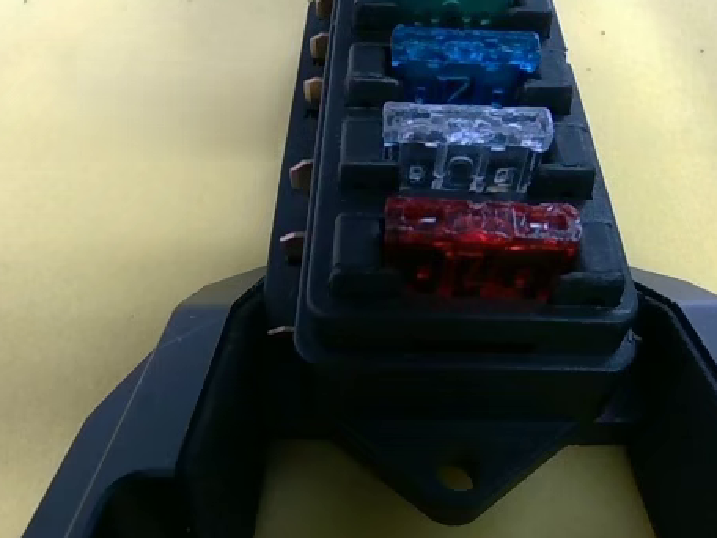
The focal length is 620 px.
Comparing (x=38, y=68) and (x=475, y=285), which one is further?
(x=38, y=68)

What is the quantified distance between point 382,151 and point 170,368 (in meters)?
0.035

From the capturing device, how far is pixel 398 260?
0.066 m

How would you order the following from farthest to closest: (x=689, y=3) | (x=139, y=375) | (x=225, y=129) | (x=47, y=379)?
(x=689, y=3) → (x=225, y=129) → (x=47, y=379) → (x=139, y=375)

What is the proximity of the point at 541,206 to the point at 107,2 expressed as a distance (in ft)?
0.446

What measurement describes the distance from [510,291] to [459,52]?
0.129 feet

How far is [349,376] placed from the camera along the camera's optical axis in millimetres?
70

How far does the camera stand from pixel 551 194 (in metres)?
0.076

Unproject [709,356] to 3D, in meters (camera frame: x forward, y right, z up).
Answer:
(0.065, 0.038, -0.009)

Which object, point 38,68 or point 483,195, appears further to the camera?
point 38,68

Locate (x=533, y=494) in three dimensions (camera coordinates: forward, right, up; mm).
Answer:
(85, 24, -30)

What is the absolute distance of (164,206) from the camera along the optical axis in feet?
0.372

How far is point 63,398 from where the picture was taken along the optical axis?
0.093m

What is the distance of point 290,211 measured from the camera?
3.64 inches

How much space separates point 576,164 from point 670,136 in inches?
2.52

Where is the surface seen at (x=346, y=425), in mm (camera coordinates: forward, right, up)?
(75, -1, -19)

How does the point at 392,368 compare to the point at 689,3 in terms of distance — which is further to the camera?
the point at 689,3

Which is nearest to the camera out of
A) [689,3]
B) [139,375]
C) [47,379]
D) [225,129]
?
[139,375]

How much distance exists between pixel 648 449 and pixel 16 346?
92 millimetres

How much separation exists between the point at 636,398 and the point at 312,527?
0.045m

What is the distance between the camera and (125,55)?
0.461 feet

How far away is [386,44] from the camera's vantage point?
0.319ft

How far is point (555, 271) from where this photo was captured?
6.5 centimetres
